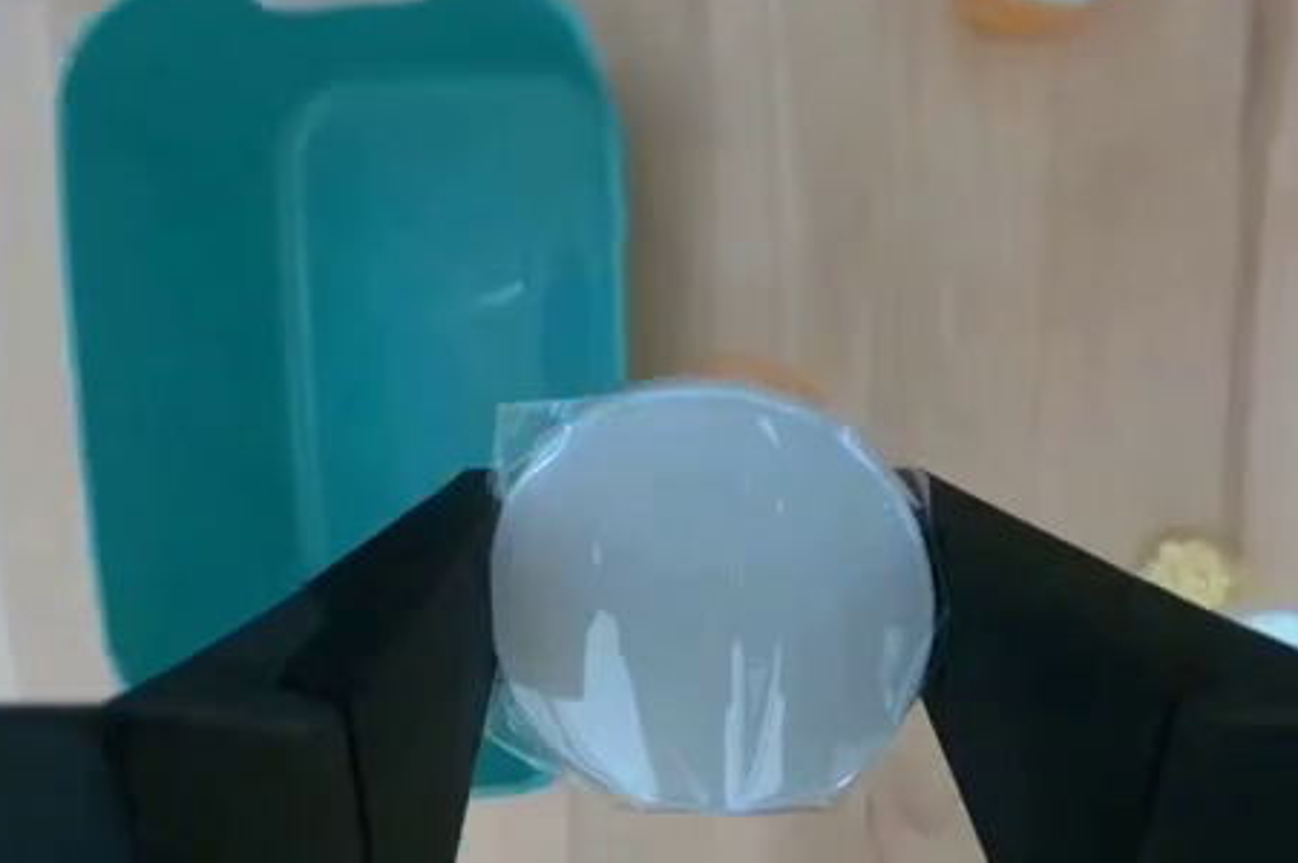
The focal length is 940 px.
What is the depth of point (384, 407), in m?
0.309
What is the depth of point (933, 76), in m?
0.258
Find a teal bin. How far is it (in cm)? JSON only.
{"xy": [341, 130], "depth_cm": 30.0}
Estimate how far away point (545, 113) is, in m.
0.284
